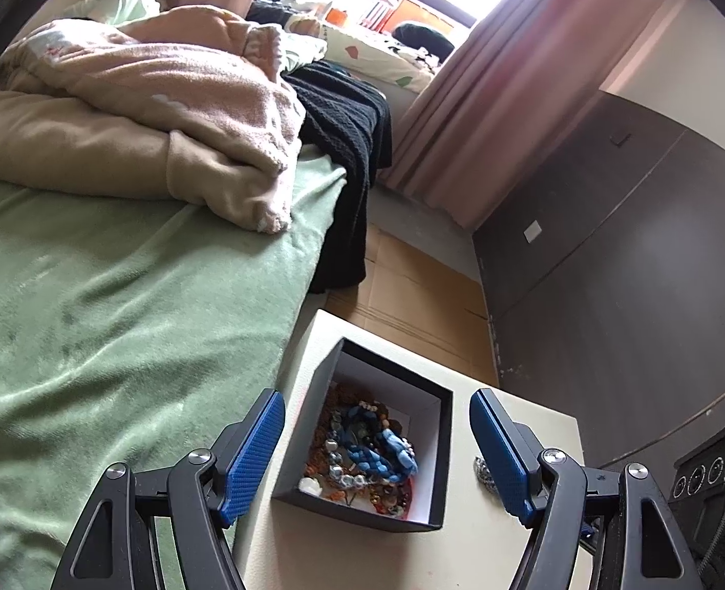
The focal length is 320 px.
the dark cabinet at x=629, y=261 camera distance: 0.71 metres
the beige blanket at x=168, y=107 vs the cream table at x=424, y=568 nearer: the cream table
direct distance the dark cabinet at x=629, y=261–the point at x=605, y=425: 0.50 metres
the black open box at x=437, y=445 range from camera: 0.22 metres
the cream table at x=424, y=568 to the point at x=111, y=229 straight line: 0.42 metres
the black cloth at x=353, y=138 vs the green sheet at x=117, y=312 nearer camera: the green sheet
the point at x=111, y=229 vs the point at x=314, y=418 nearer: the point at x=314, y=418
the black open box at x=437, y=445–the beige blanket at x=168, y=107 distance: 0.43 metres
